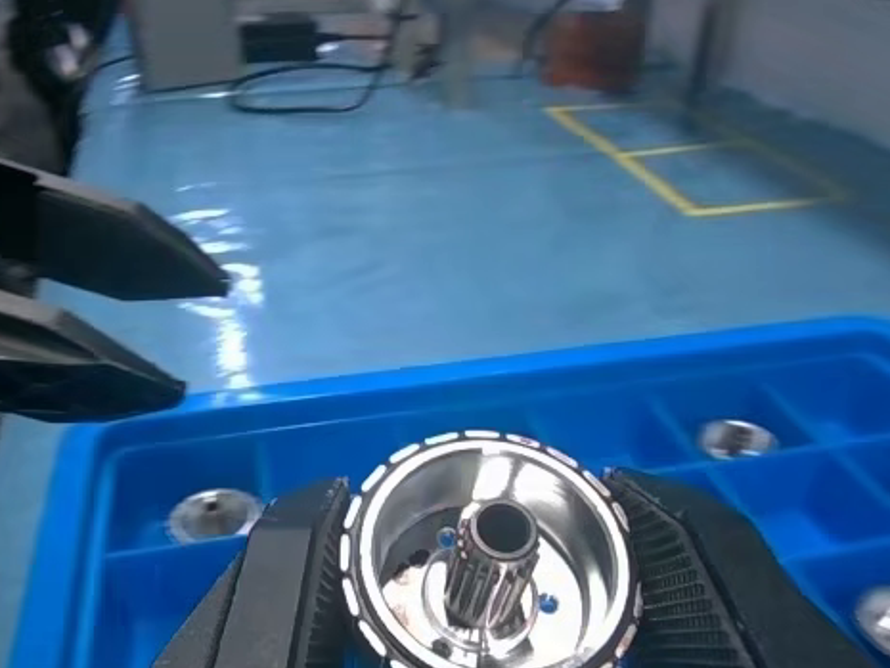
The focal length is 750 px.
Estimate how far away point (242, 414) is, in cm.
28.4
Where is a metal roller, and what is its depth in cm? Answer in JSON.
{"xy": [490, 578], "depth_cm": 7.9}
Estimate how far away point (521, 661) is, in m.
0.081
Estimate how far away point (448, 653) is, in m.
0.081
